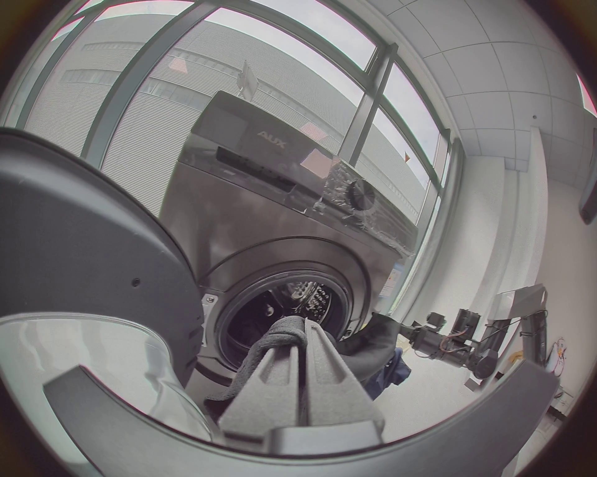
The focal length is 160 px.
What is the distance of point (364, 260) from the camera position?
1.147 feet

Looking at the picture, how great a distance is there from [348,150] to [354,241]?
0.982 metres

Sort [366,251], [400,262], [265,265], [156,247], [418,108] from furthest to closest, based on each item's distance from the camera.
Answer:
[418,108] > [400,262] > [366,251] > [265,265] > [156,247]

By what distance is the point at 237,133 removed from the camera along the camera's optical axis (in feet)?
0.609

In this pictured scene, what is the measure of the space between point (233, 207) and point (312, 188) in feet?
0.397

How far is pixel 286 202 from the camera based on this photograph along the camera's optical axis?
0.803 ft

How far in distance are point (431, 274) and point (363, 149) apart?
184.9 cm

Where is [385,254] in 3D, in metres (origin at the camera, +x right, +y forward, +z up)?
(0.217, 0.375, -0.041)

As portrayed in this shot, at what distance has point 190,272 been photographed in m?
0.159

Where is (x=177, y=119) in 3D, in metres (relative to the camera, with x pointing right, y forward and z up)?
(-0.662, 0.627, 0.653)

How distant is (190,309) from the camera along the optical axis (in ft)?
0.531

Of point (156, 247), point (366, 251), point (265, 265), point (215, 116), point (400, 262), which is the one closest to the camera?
point (156, 247)

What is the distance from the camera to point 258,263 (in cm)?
26.5

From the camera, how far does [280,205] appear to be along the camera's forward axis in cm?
24.4

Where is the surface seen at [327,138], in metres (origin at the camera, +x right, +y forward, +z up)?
(0.210, 1.059, 0.732)

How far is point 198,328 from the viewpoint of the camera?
19.3 centimetres

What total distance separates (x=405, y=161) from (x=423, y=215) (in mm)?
767

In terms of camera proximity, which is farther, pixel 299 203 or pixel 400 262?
pixel 400 262

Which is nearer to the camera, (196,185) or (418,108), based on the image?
(196,185)

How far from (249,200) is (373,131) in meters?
1.436

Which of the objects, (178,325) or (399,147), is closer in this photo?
(178,325)

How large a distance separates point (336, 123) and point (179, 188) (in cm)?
126.1

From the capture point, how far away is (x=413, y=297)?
1.718m
